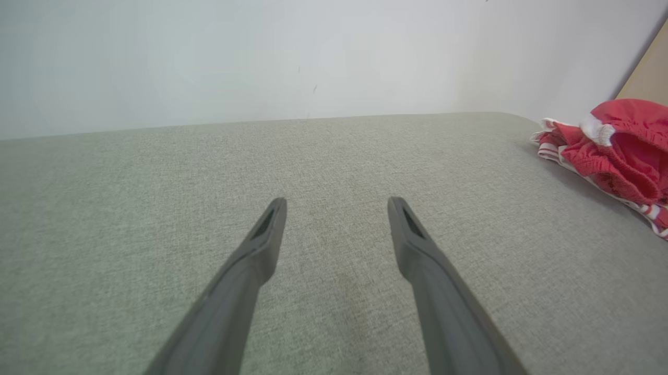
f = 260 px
pixel (225,180) depth value:
20 cm.
depth to pixel (398,134):
35 cm.
pixel (168,40)-pixel (397,284) closer to camera:
Pixel (397,284).
distance from camera to pixel (369,169):
24 cm.
line length pixel (398,134) to pixel (168,40):
37 cm.
